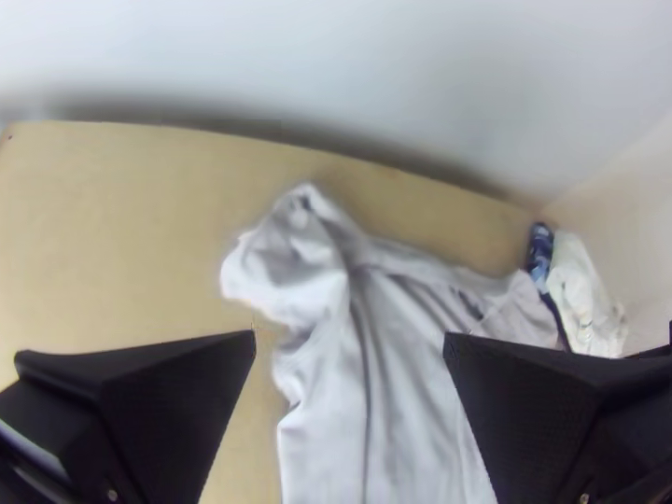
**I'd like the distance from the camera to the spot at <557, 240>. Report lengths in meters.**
0.565 m

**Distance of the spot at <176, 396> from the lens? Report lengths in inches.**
2.4 in

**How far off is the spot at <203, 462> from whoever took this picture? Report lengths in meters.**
0.069 m

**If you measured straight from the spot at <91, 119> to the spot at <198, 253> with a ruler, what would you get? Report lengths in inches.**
19.3 in

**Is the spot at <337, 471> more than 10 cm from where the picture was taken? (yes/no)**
yes

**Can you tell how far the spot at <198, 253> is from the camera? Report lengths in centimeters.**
30.6 cm

